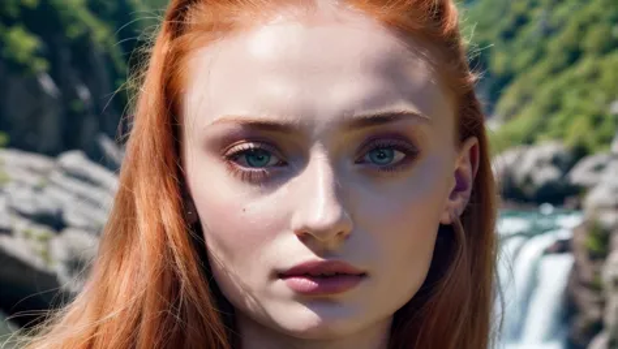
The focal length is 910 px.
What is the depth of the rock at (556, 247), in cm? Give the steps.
Edge pixels: (544, 251), (571, 248)
True size ≈ 30.4 cm
Size in pixels = √((571 - 544)² + (251 - 248)²) = 27 px
Distance from the camera = focal length × true size / size in pixels = 910 × 30.4 / 27 = 1024.6 cm
